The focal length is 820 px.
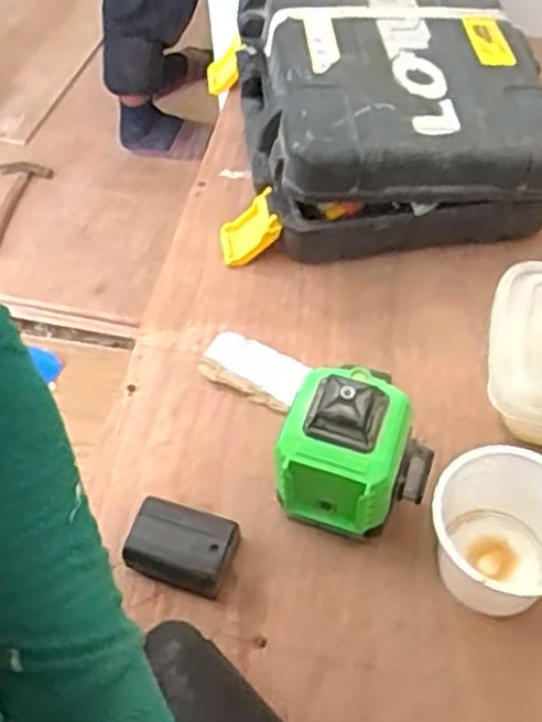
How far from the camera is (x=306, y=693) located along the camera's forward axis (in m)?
0.550

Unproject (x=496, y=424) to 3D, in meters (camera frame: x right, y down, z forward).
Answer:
(0.176, 0.048, 0.654)

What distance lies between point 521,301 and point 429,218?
0.123 meters

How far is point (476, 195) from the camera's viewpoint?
689 mm

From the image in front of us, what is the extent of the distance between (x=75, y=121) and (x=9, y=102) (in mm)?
255

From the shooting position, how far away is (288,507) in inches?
23.21

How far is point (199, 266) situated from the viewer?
0.754m

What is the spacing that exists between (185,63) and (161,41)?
1.763 ft

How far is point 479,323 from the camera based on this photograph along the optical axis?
0.697m

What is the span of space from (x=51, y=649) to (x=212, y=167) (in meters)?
0.561

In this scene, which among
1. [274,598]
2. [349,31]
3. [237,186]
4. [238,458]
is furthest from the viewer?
[237,186]

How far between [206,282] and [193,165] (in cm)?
116.4

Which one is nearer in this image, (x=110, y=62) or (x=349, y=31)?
(x=349, y=31)

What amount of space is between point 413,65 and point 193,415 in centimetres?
36.2

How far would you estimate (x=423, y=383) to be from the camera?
667 mm

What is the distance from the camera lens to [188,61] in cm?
203.1

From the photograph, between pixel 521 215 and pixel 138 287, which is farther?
pixel 138 287

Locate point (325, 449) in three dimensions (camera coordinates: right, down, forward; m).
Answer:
(0.034, 0.055, 0.531)

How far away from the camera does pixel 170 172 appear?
183.4 centimetres

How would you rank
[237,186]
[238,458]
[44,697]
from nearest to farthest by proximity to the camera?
[44,697]
[238,458]
[237,186]

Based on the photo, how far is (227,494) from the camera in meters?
0.629

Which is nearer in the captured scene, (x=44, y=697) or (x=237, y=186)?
(x=44, y=697)

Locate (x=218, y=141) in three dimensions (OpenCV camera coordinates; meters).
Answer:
(-0.055, -0.230, 0.844)
